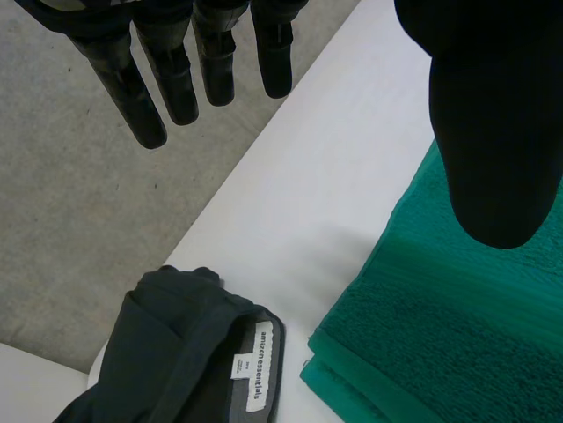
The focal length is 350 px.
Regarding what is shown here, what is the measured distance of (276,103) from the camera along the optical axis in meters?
0.723

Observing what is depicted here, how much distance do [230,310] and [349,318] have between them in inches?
4.08

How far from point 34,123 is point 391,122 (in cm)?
54.4

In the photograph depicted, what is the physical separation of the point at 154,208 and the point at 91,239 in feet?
0.395

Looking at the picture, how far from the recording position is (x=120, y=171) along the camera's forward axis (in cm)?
61.4

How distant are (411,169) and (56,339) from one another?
0.661 metres

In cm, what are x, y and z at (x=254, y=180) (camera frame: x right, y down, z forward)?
(-4.6, -5.7, 57.1)

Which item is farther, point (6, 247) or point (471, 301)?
point (6, 247)

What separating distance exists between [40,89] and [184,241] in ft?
1.116

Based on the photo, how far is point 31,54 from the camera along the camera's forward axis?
1.741ft

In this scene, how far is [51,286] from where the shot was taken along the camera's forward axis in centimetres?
59.7

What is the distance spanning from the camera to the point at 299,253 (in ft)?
1.150

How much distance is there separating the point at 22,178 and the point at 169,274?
369 millimetres

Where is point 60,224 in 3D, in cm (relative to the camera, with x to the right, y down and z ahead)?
(-38.0, 1.7, 58.6)

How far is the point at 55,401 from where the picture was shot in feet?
1.796

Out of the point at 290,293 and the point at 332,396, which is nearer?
the point at 332,396

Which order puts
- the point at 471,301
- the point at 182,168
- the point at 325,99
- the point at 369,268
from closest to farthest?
the point at 471,301 < the point at 369,268 < the point at 325,99 < the point at 182,168

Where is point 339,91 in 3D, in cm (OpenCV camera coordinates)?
(8.7, -18.8, 52.7)

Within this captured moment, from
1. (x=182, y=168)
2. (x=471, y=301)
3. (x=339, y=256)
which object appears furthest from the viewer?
(x=182, y=168)

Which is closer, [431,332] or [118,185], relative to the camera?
[431,332]

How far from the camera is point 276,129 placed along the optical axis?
64.6 cm

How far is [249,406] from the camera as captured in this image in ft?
0.846

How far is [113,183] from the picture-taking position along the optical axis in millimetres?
612
